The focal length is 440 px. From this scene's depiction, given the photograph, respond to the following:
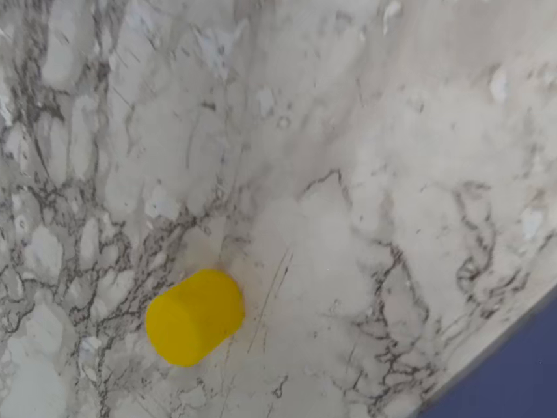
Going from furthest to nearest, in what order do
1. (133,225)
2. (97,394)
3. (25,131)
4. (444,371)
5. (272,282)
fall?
(97,394), (25,131), (133,225), (272,282), (444,371)

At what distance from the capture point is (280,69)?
137mm

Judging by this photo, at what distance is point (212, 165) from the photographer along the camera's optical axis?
158mm

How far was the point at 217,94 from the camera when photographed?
150 millimetres

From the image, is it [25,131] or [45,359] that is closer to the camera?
[25,131]

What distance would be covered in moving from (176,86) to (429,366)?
0.122m

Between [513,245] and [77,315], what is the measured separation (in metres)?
0.197

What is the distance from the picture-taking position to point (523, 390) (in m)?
0.118

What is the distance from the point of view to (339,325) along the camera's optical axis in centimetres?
14.5

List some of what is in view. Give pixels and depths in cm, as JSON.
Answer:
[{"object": "cap", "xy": [193, 316], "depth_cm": 14.7}]

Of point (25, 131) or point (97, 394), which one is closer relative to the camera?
point (25, 131)

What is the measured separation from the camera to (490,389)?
0.123 meters

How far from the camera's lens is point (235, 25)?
14.1 centimetres

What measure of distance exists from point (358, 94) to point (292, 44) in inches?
0.98

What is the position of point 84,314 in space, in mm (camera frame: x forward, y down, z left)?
(217, 48, 92)

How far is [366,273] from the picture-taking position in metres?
0.136

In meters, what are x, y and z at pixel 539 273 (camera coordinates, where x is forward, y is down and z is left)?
(0.110, 0.016, -0.070)
